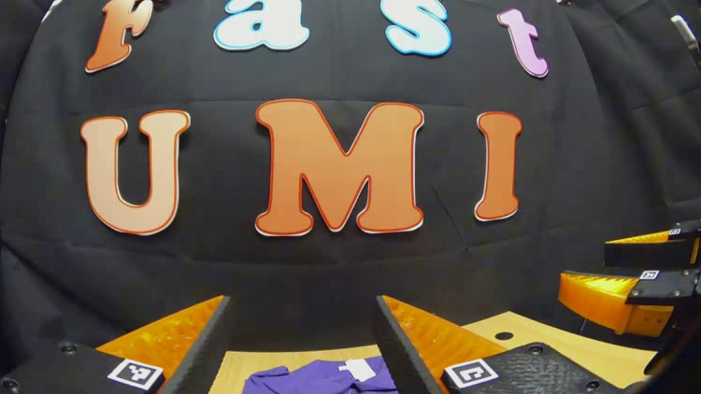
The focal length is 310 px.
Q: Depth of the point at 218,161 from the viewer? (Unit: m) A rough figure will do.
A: The estimated depth of the point at 218,161 from the camera is 0.67 m.
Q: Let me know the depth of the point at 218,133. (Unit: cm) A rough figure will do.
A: From the lens, the point at 218,133 is about 67 cm away.
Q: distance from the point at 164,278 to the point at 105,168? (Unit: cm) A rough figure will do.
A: The Euclidean distance from the point at 164,278 to the point at 105,168 measures 39 cm.
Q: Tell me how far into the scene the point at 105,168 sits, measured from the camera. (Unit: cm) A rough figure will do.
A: The depth of the point at 105,168 is 60 cm.
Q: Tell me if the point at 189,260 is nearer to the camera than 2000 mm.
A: Yes
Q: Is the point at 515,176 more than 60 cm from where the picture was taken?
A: Yes
